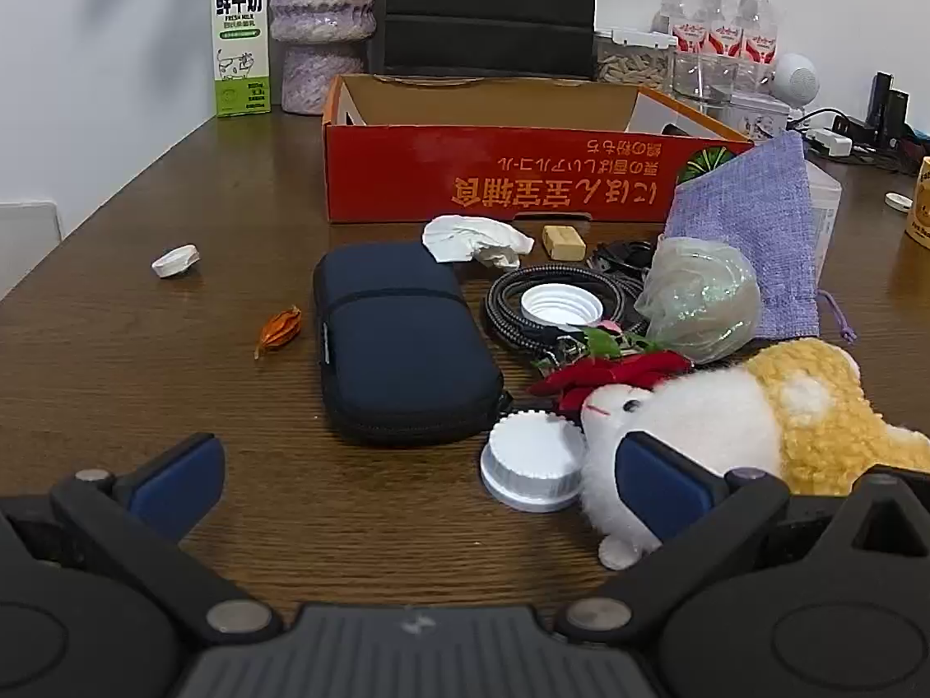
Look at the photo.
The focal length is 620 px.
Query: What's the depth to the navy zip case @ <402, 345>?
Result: about 252 mm
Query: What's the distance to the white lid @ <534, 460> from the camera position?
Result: about 208 mm
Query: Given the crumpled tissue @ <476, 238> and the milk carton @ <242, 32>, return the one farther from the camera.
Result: the milk carton
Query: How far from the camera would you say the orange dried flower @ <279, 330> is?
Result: about 289 mm
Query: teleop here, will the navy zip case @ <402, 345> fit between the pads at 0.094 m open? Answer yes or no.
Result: yes
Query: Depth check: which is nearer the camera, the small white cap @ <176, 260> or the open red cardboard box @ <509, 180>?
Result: the small white cap
